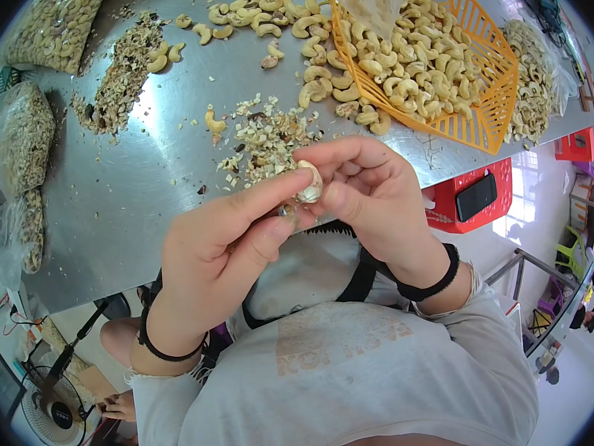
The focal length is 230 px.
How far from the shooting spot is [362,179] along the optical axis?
0.494 feet

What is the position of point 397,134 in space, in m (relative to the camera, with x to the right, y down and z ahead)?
(0.106, -0.092, 0.211)

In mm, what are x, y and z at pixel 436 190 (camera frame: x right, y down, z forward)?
(369, -86, 520)

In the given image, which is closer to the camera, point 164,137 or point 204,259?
point 204,259

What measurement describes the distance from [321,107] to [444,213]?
1.595ft

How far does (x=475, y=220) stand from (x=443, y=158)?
0.427 m

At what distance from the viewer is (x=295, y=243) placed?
0.339 metres

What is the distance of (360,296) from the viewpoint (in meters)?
0.260

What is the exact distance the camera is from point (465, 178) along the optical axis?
0.454 meters

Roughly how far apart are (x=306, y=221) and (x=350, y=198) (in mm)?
33

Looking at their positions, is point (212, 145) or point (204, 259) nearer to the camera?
point (204, 259)

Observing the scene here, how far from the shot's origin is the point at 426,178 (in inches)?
8.90

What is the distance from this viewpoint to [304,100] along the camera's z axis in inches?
7.47

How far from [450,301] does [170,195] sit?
1.093 ft

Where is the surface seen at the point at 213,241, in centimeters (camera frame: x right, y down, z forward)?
(-4.0, 0.9, 10.4)

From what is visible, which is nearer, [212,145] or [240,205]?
[240,205]

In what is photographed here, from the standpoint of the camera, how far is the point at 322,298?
0.258 meters

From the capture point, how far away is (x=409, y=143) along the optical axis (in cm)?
21.4

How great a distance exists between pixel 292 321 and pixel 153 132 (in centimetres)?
24.7

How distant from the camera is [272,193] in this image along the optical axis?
0.363ft

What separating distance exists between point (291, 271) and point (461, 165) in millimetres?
258
